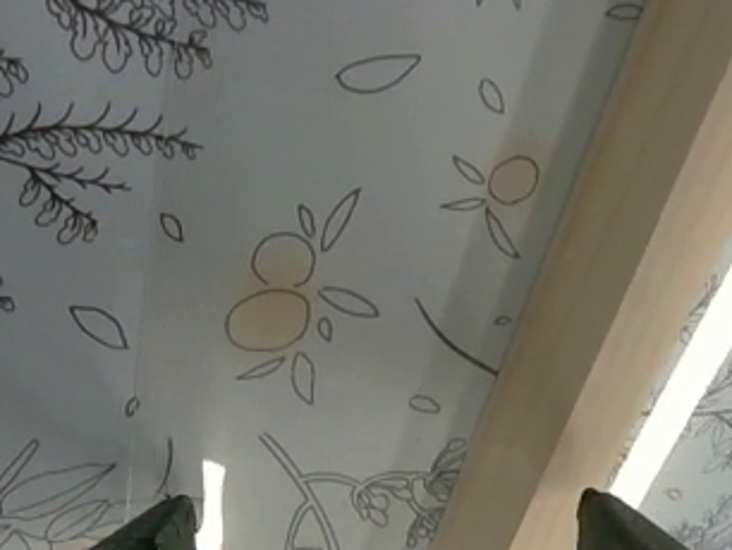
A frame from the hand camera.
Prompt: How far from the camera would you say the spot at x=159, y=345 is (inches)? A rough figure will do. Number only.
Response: 5

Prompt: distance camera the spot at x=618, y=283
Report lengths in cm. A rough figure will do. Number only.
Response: 14

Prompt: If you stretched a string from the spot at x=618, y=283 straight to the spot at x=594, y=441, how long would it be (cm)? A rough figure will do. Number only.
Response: 3

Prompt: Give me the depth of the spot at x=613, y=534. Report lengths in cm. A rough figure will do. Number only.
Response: 12

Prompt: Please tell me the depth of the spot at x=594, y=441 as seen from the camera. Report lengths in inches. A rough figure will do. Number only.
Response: 6

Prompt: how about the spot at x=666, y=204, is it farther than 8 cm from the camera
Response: Yes

